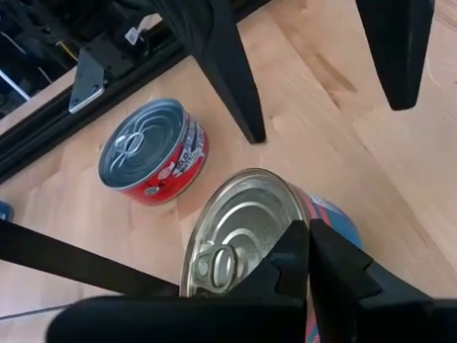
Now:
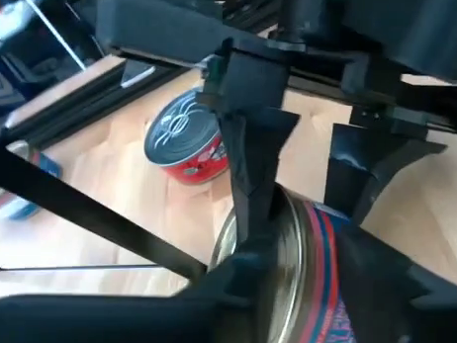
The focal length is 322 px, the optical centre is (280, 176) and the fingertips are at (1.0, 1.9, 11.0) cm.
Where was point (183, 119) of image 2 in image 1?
[138, 137]
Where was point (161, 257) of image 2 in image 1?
[128, 286]
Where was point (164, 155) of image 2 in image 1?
[121, 178]
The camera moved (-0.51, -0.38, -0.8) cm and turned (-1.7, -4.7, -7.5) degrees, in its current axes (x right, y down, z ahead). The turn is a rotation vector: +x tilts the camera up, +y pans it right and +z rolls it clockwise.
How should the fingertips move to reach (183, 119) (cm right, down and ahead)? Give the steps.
Same point in image 1: (138, 137)
Lens distortion: small
Without the rotation = (138, 137) rotated by (1.7, 4.7, 7.5) degrees = (175, 113)
Shift in x = 175 - 183 = -8 px, too small to triangulate
Depth ≈ 27.1 cm
Right of the camera = (x - centre x) × depth / focal length = (183 - 280) × 27.1 / 322 = -8.2 cm
Down from the camera = (y - centre y) × depth / focal length = (119 - 176) × 27.1 / 322 = -4.8 cm
From the fingertips = (right, down, depth) - fingertips = (-8.2, -4.8, 27.1) - (1.0, 1.9, 11.0) = (-9.2, -6.7, 16.1) cm
Would closing now pinch that exact spot? no
